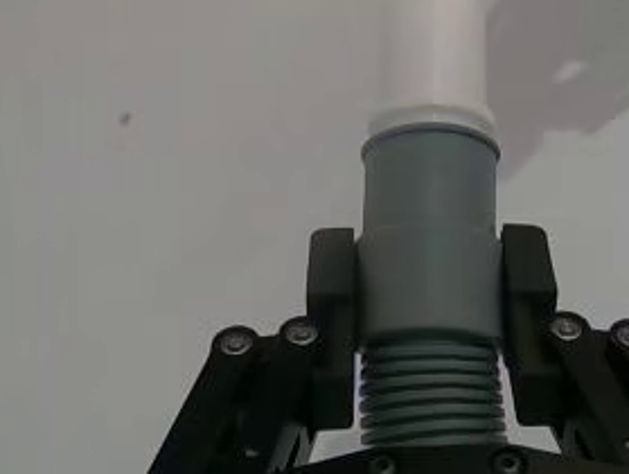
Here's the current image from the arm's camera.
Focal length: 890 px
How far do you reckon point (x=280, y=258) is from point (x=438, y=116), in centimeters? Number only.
18.7
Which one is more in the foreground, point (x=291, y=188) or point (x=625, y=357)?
point (x=625, y=357)
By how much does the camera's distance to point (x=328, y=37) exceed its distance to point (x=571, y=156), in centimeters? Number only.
5.4
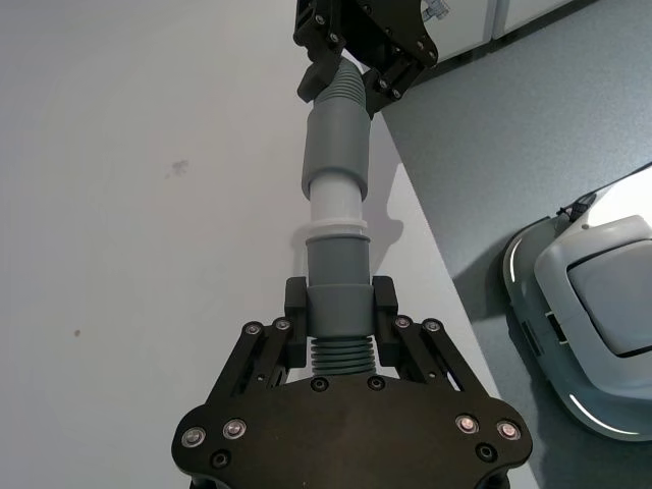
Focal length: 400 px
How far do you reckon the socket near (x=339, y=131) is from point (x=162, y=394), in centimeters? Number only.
24.0
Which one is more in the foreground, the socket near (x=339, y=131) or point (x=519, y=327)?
socket near (x=339, y=131)
